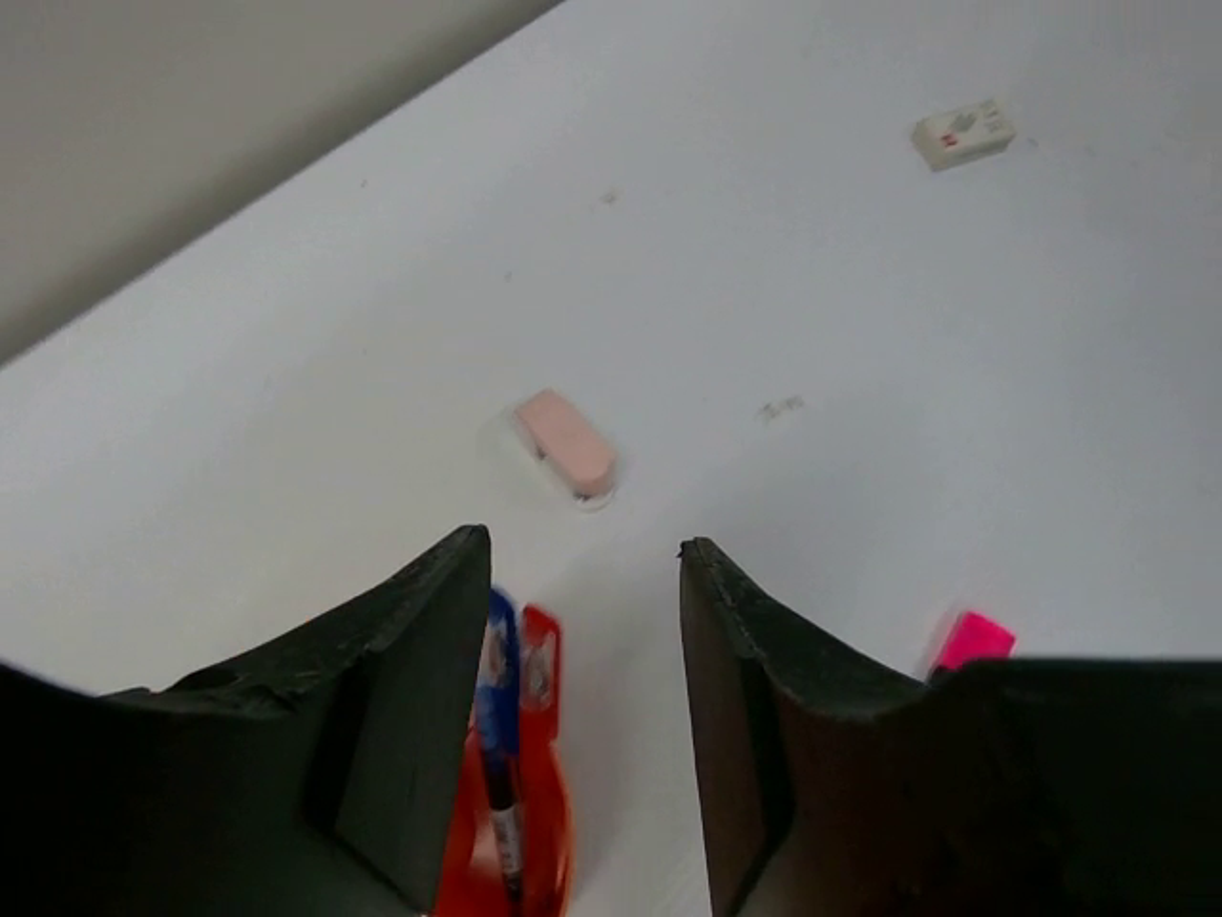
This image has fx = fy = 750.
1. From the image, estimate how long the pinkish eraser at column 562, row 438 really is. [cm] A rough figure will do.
I'd put the pinkish eraser at column 562, row 438 at 6 cm.
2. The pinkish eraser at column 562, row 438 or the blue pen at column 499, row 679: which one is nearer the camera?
I'd say the blue pen.
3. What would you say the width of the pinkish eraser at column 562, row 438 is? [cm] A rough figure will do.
3 cm or so.
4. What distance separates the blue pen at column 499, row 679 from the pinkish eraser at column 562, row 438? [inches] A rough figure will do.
Best guess: 6 in.
